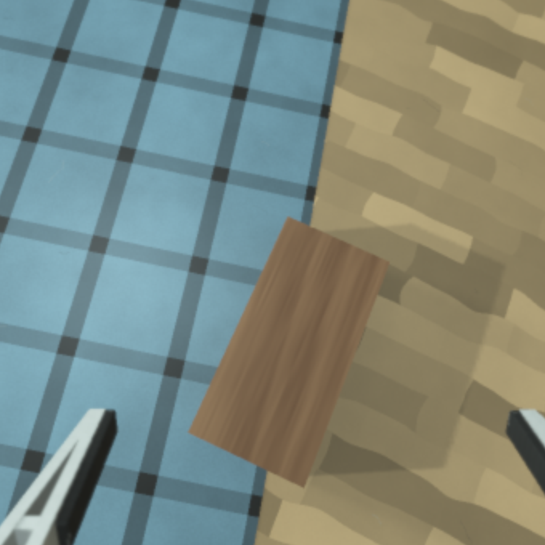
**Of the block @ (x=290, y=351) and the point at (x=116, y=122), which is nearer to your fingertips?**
It's the block @ (x=290, y=351) that's closer.

